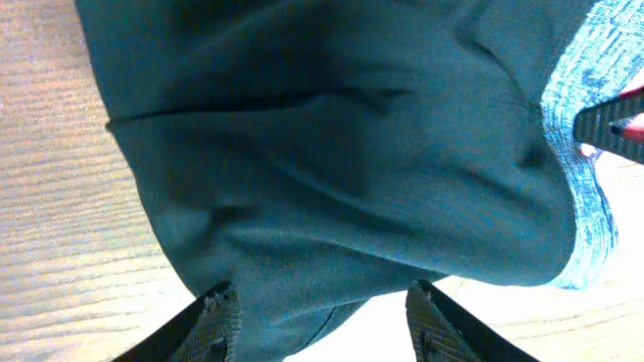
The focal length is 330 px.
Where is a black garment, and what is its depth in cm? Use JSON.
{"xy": [325, 125], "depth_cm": 16.3}
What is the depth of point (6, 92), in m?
0.142
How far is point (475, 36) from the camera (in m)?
0.163
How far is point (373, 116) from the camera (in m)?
0.166
